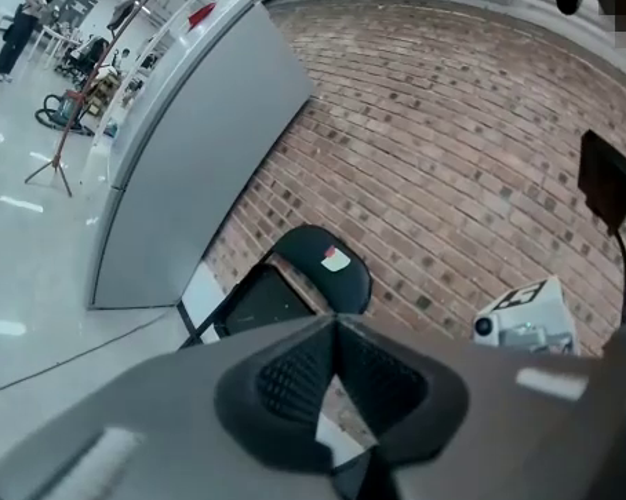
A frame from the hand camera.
distance the point at (337,270) and the point at (229,298)
Give it in millimetres. Roughly is fine.
Answer: 479
What's the z-distance of the point at (337,270) from the camera (millimetres)? Roughly is fine.
Answer: 723
closer one? the point at (414,201) / the point at (349,42)
Answer: point at (414,201)
I want to know how far the point at (229,298) is from the camera. Give it in millimetres. Roughly is fine.
Answer: 867
Can you tell how far the point at (276,200) is from the camera (millimetres)? Roughly is fine.
Answer: 958
Estimate how far from the lens the point at (353,216) is. Give it in millimetres. Roughly is fine.
Answer: 770
If I'm looking through this camera, how far away is the point at (332,171) (millimetres)? Roughly is fine.
Answer: 826
